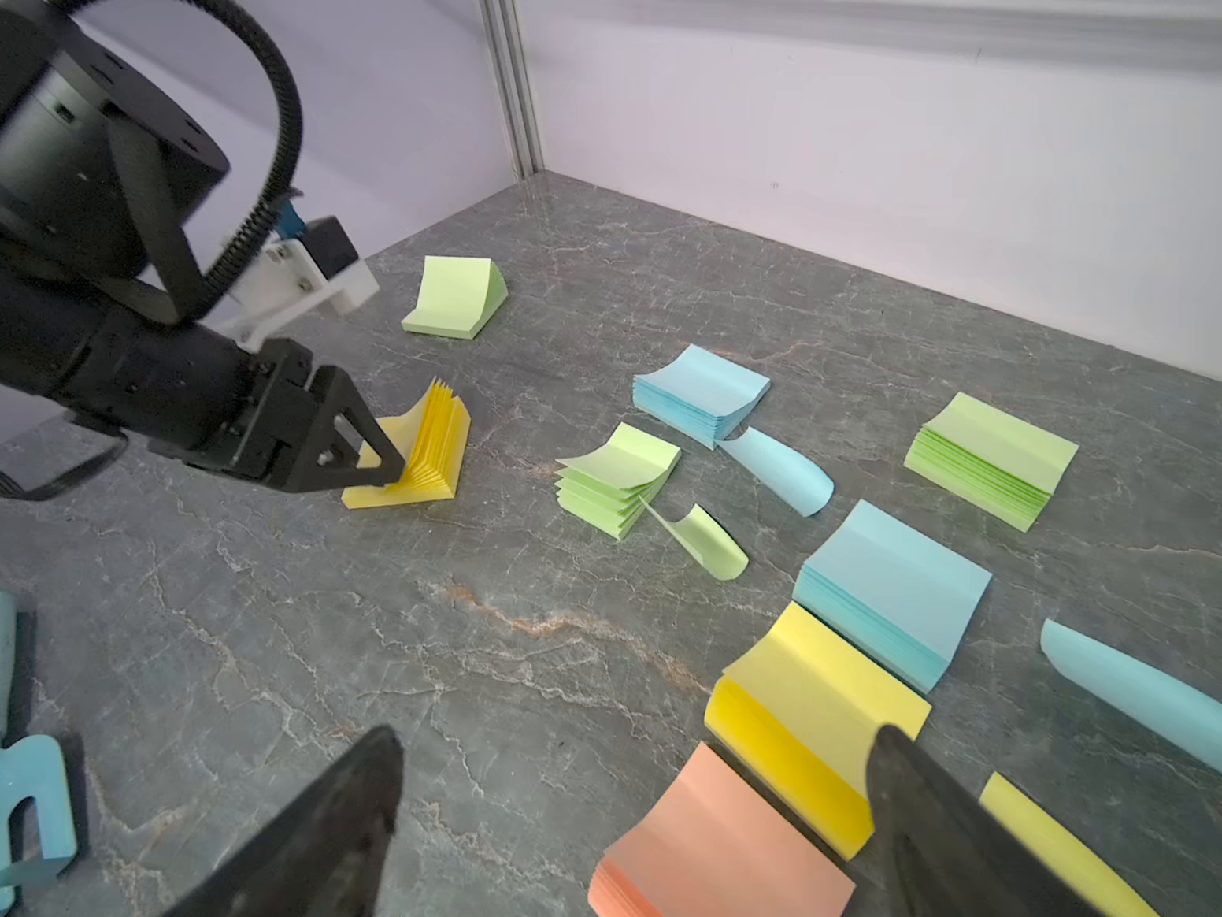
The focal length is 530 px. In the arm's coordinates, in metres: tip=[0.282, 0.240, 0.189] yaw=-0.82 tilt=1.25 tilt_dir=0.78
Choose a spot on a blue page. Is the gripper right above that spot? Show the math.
Blue page: pixel (1168, 707)
Going straight down, the gripper lands at: (669, 898)
Offset right in the image: about 0.235 m
Offset up in the image: about 0.068 m
Image right, in the arm's axes = (cos(yaw), sin(yaw)) = (cos(-0.82), sin(-0.82)) = (0.682, -0.731)
Image up, in the arm's axes = (-sin(yaw), cos(yaw)) = (0.731, 0.682)
Move = offset right * image right + offset up * image up = 0.235 * (0.682, -0.731) + 0.068 * (0.731, 0.682) = (0.210, -0.125) m
Target = tip + move = (0.282, 0.240) + (0.210, -0.125) = (0.492, 0.115) m
Length of the move = sqrt(0.210^2 + (-0.125)^2) = 0.244 m
Lined up (within 0.02 m)? 0.244 >= 0.02, so no
